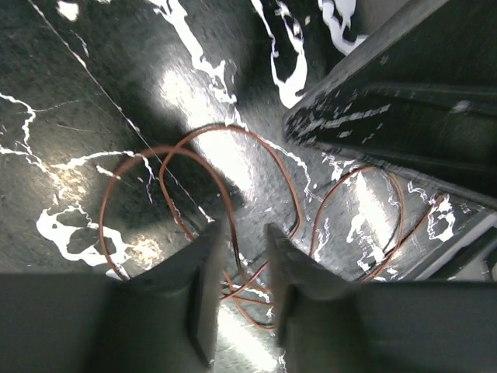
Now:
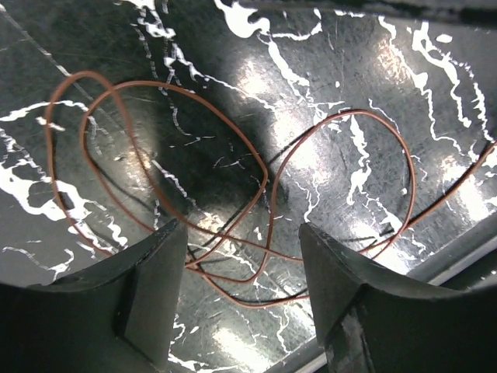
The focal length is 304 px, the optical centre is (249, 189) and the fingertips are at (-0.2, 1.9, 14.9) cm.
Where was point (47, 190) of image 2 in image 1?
[91, 236]
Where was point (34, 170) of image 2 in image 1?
[82, 216]
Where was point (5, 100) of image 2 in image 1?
[68, 148]
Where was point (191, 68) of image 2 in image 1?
[245, 130]
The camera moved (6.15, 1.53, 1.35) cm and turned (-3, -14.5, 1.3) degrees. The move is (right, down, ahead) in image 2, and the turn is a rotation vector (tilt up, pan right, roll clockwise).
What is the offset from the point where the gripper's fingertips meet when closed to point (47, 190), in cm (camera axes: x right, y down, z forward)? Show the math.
Same point in image 1: (91, 236)
Lens distortion: small
Corrected for the turn = (91, 236) rotated by (3, 14.5, -1.3) degrees = (181, 219)
Shift in x = 181 - 47 = 134 px
Pixels from centre = 181 - 249 = -68 px
Depth = (focal length * move right - pixels from centre * move ahead) / shift = (304 * 6.15 - (-68) * 1.35) / 134 = (1869.6 - (-91.8)) / 134 = 1961.4 / 134 = 14.6 cm
Right of the camera = (x - centre x) * depth / focal length = (47 - 249) * 14.6 / 304 = -9.7 cm
Down from the camera = (y - centre y) * depth / focal length = (190 - 189) * 14.6 / 304 = 0.0 cm
From the fingertips = (right, down, depth) - fingertips = (-9.7, 0.0, 14.6) - (-0.2, 1.9, 14.9) = (-9.5, -1.9, -0.3) cm
Between the fingers? no
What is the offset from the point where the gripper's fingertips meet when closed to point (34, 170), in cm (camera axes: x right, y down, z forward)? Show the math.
Same point in image 1: (82, 216)
Lens distortion: small
Corrected for the turn = (82, 216) rotated by (3, 14.5, -1.3) degrees = (172, 201)
Shift in x = 172 - 34 = 138 px
Pixels from centre = 172 - 249 = -77 px
Depth = (focal length * move right - pixels from centre * move ahead) / shift = (304 * 6.15 - (-77) * 1.35) / 138 = (1869.6 - (-103.95)) / 138 = 1973.55 / 138 = 14.3 cm
Right of the camera: about -10.3 cm
Down from the camera: about -0.9 cm
From the fingertips = (right, down, depth) - fingertips = (-10.3, -0.9, 14.3) - (-0.2, 1.9, 14.9) = (-10.1, -2.8, -0.6) cm
Between the fingers? no
